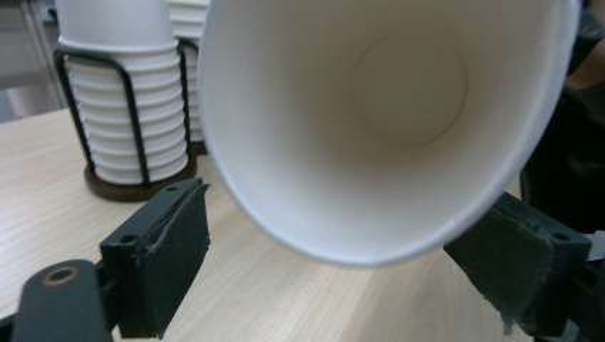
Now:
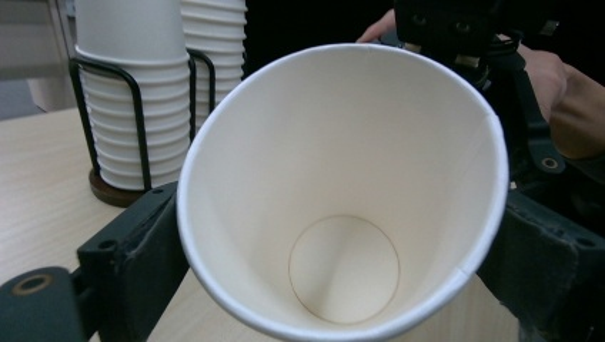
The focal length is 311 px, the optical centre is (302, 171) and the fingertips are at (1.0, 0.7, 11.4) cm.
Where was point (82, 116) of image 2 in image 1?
[72, 112]
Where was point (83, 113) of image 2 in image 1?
[73, 109]
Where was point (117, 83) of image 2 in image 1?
[107, 72]
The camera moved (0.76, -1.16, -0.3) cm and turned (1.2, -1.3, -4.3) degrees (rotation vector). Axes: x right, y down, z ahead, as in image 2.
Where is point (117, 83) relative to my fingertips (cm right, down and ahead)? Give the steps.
Same point in image 1: (107, 72)
Lens distortion: small
With the camera's turn undone = (107, 72) rotated by (-1.2, 1.3, 4.3) degrees = (125, 67)
Parallax in y = 67 - 83 = -16 px
Pixels from centre = 67 - 171 = -104 px
Depth = (focal length * move down - pixels from centre * move ahead) / parallax = (311 * (-1.16) - (-104) * (-0.3)) / (-16) = (-360.76 - 31.2) / (-16) = -391.96 / (-16) = 24.5 cm
Right of the camera ≈ -14.7 cm
Down from the camera ≈ -7.1 cm
From the fingertips = (right, down, depth) - fingertips = (-14.7, -7.1, 24.5) - (1.0, 0.7, 11.4) = (-15.7, -7.8, 13.1) cm
Would the fingertips close on that exact spot? no
